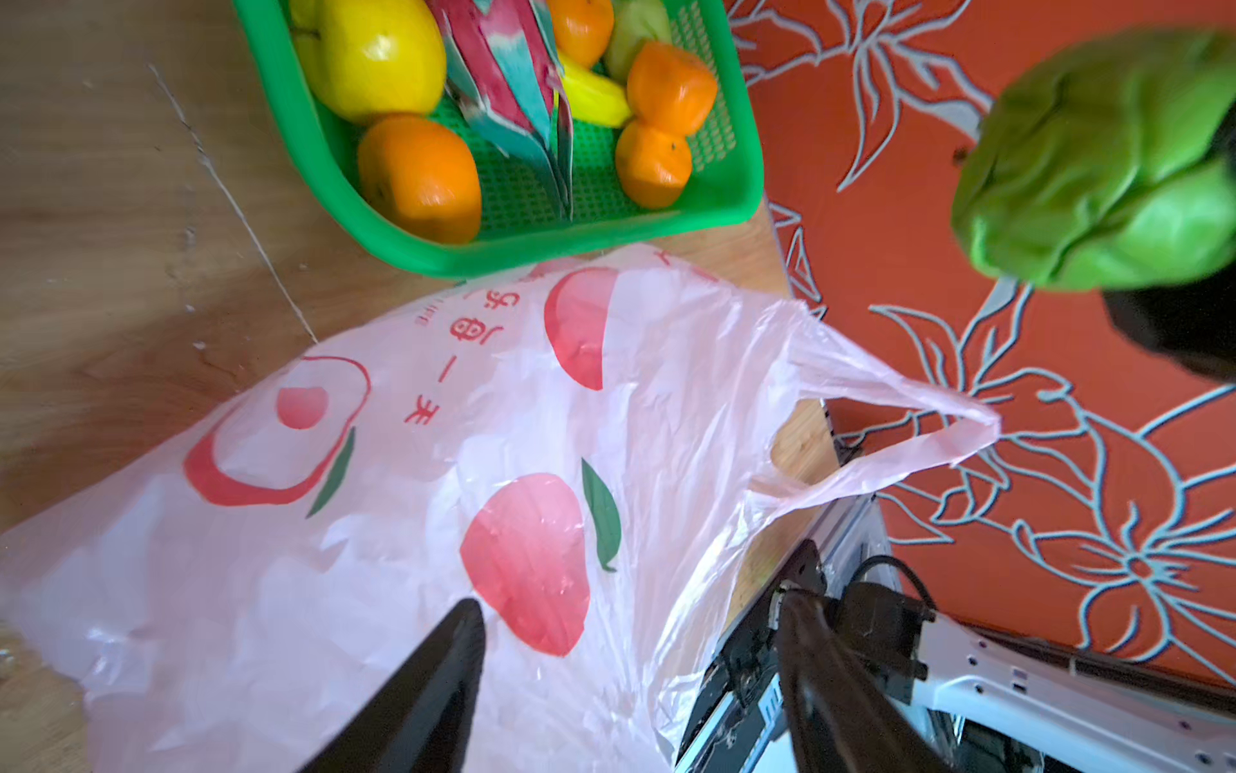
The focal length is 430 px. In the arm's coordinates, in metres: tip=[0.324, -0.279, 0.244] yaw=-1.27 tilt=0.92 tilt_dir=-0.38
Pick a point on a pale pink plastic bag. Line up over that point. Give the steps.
Pale pink plastic bag: at (470, 452)
Going straight down, the gripper lands at: (392, 523)
Offset right in the picture ~ -0.009 m, ignoring height (the point only appears right of the landing spot because of the viewpoint)
Offset up in the picture ~ 0.035 m
Picture right, in the arm's axes = (cos(yaw), sin(yaw)) = (cos(-1.27), sin(-1.27)) = (0.296, -0.955)
Picture up, in the arm's axes = (-sin(yaw), cos(yaw)) = (0.955, 0.296)
Move = offset right * picture right + offset up * picture up = -0.009 * (0.296, -0.955) + 0.035 * (0.955, 0.296) = (0.031, 0.019) m
Target = tip + move = (0.324, -0.279) + (0.031, 0.019) = (0.355, -0.260) m
Length of the move = sqrt(0.031**2 + 0.019**2) = 0.036 m
Lined up to begin with (within 0.02 m)? 0.036 >= 0.02, so no
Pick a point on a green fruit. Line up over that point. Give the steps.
Green fruit: at (649, 28)
Going straight down, the gripper lands at: (392, 523)
Offset right in the picture ~ 0.152 m
Offset up in the picture ~ 0.382 m
Picture right, in the arm's axes = (cos(yaw), sin(yaw)) = (cos(-1.27), sin(-1.27)) = (0.296, -0.955)
Picture up, in the arm's axes = (-sin(yaw), cos(yaw)) = (0.955, 0.296)
Move = offset right * picture right + offset up * picture up = 0.152 * (0.296, -0.955) + 0.382 * (0.955, 0.296) = (0.410, -0.032) m
Target = tip + move = (0.324, -0.279) + (0.410, -0.032) = (0.734, -0.311) m
Length of the move = sqrt(0.410**2 + (-0.032)**2) = 0.411 m
Lined up to begin with (within 0.02 m)? 0.411 >= 0.02, so no
